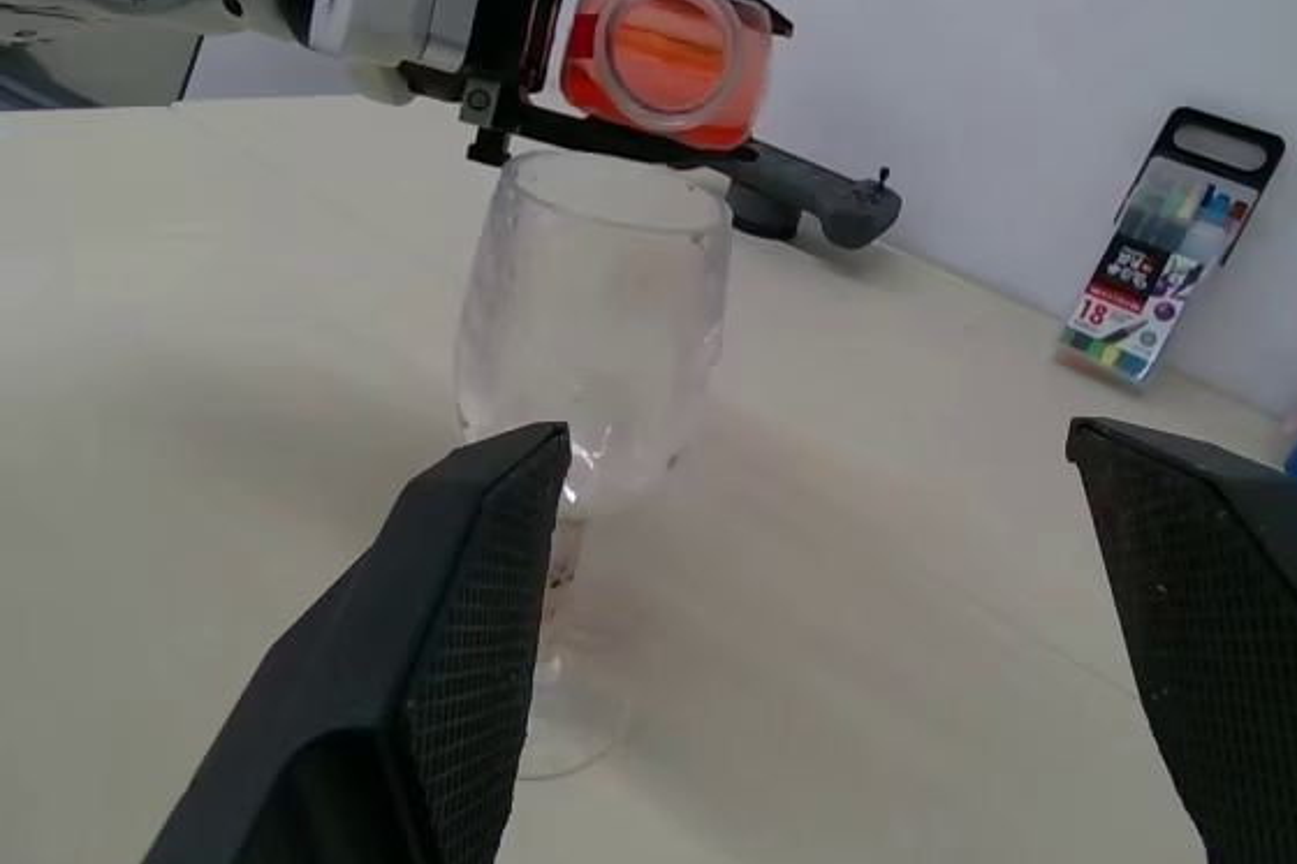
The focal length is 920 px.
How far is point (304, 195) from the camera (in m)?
0.596
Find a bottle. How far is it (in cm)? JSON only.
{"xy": [665, 54], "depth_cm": 24.7}
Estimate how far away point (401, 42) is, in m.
0.214
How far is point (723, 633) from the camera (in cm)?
33.6
